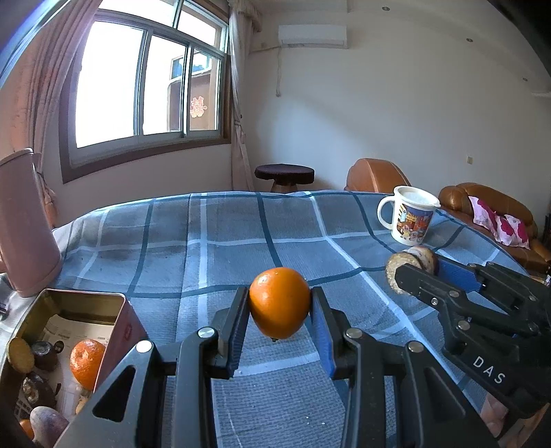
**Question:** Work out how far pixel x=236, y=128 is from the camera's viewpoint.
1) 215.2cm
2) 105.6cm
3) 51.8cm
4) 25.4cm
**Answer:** 1)

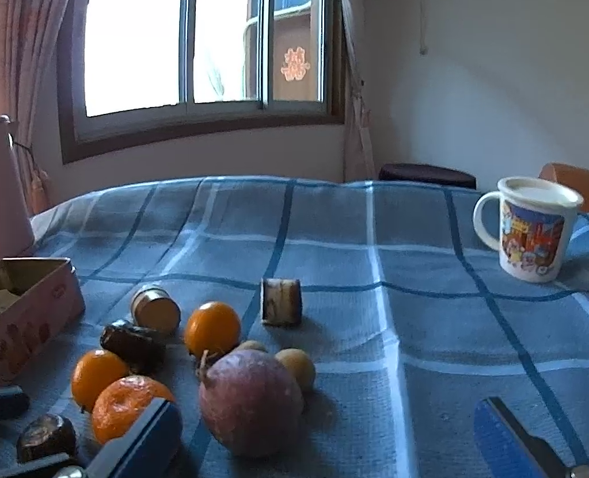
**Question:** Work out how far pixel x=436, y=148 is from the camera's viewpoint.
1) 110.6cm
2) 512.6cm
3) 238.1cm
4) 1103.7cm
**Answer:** 3)

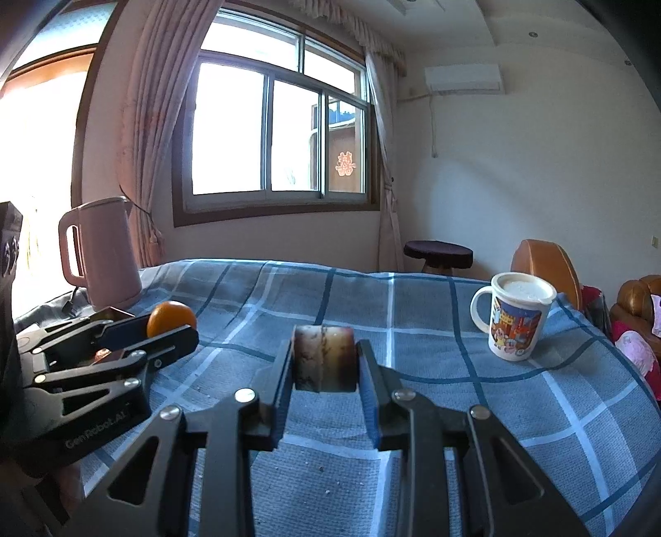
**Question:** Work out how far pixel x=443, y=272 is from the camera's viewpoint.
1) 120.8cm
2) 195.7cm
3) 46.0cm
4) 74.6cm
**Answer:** 2)

